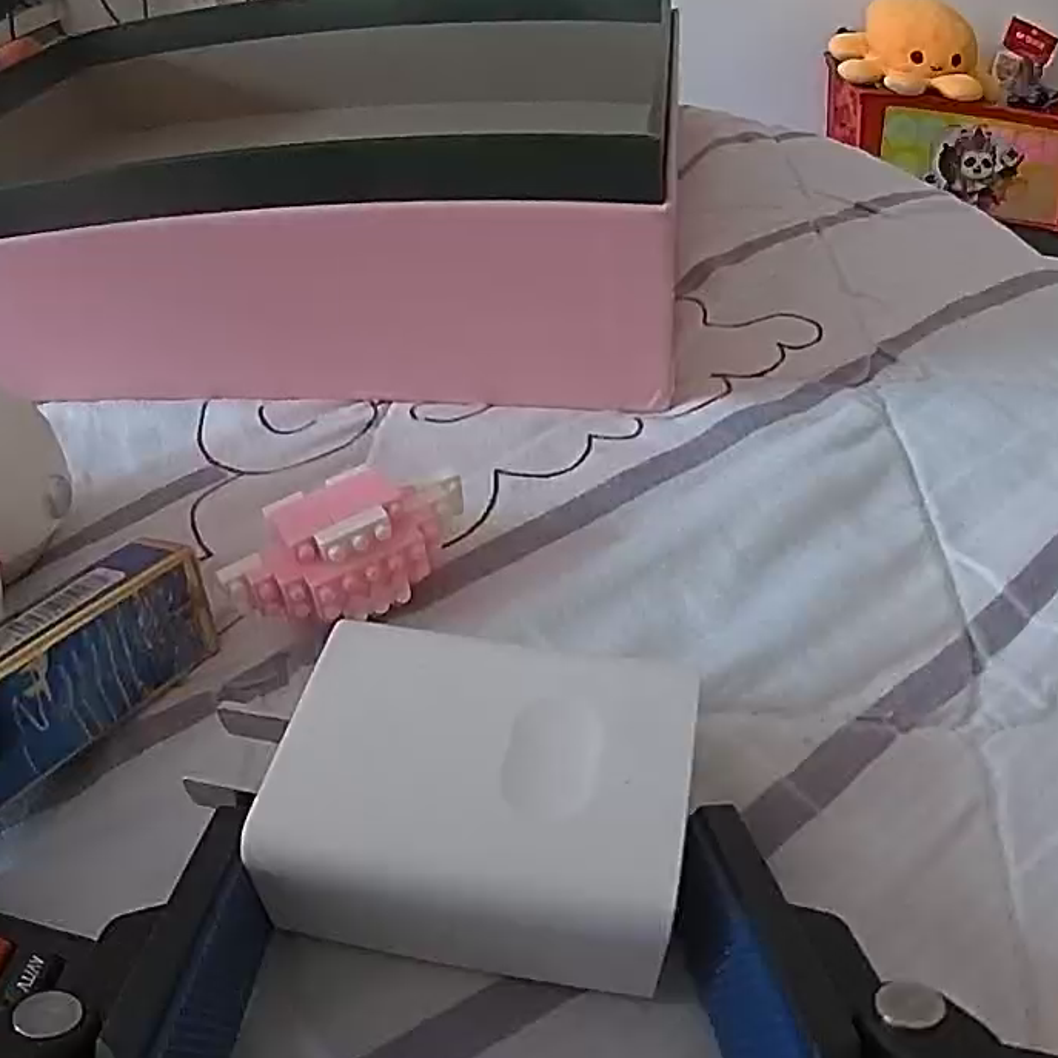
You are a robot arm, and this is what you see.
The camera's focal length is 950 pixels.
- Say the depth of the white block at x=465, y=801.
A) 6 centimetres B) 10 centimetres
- B
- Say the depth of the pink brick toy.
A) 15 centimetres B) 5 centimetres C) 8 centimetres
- A
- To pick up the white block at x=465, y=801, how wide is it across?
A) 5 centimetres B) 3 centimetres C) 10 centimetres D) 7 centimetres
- A
